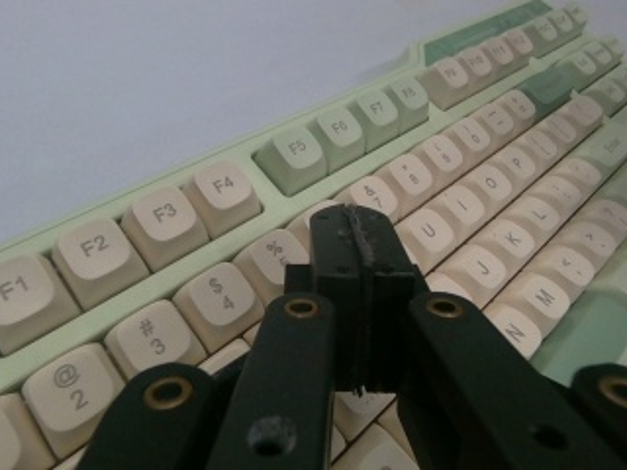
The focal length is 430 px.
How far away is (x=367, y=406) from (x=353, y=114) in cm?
9.9

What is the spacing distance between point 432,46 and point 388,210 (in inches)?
4.34

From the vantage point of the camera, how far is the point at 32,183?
153 mm

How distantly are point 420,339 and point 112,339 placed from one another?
6.8 cm

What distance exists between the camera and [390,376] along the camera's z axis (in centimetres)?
8.2

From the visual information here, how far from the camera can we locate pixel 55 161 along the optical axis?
16.0cm

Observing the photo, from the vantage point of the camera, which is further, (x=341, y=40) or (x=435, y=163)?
(x=341, y=40)

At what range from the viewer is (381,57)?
245 mm

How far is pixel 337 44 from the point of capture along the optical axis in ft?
0.800

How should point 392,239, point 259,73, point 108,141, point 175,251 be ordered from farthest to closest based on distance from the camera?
point 259,73 > point 108,141 > point 175,251 > point 392,239

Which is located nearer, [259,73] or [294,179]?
[294,179]

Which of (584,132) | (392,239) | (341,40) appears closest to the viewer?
(392,239)

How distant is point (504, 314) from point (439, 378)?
0.076m

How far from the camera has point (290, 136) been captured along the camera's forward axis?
0.137 metres

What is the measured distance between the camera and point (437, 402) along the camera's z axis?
68 millimetres

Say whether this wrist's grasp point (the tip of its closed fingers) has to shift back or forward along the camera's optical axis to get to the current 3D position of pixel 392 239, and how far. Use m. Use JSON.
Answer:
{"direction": "back", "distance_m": 0.022}

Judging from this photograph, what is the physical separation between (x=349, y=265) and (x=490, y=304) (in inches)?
2.82

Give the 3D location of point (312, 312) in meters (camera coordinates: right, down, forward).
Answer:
(0.000, 0.013, 0.071)

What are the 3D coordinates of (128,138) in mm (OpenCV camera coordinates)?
(-77, -40, 174)

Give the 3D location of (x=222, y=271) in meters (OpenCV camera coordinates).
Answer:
(-0.023, 0.009, 0.109)

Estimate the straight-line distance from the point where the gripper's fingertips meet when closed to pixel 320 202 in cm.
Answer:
2.5

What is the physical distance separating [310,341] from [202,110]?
6.09 inches

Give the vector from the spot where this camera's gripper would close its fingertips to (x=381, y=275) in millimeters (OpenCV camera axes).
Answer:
(6, 5, -34)

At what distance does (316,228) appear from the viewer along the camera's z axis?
0.095 m

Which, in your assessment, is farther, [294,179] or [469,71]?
[469,71]

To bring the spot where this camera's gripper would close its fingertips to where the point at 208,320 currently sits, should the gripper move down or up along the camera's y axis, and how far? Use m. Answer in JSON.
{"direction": "down", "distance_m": 0.019}

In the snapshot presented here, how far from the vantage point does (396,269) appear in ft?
0.260
